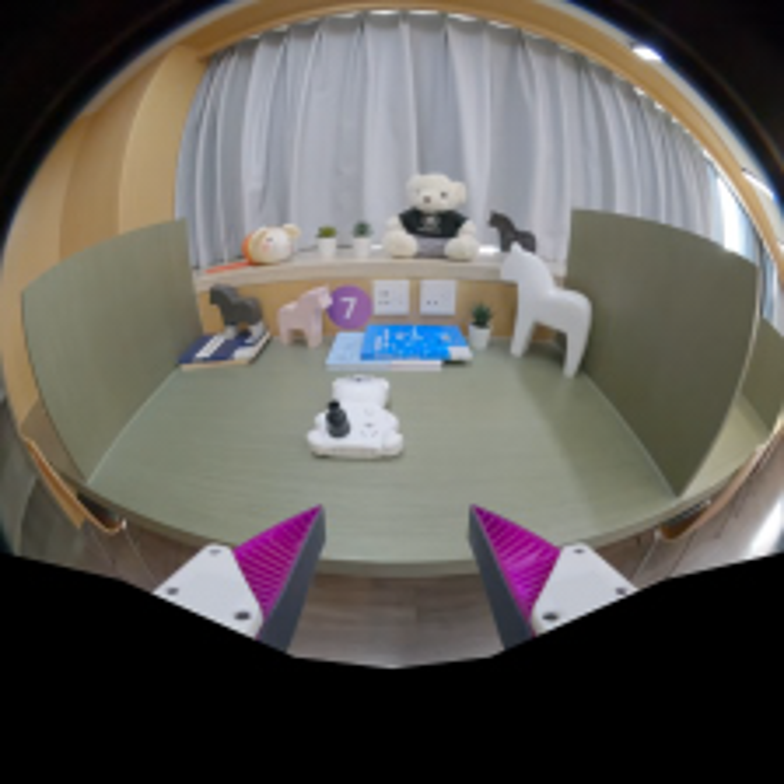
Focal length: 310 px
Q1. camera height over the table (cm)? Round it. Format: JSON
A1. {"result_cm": 31}

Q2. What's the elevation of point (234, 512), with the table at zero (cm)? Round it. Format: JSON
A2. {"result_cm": 0}

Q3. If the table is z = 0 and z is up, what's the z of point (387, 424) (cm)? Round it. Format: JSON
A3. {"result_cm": 4}

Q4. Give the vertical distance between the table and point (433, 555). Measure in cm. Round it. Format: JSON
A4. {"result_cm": 0}

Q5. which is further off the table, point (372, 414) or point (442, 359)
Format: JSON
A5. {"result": "point (372, 414)"}

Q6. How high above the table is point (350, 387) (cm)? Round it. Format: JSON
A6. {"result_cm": 6}

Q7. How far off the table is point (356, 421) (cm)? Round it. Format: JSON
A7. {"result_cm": 4}

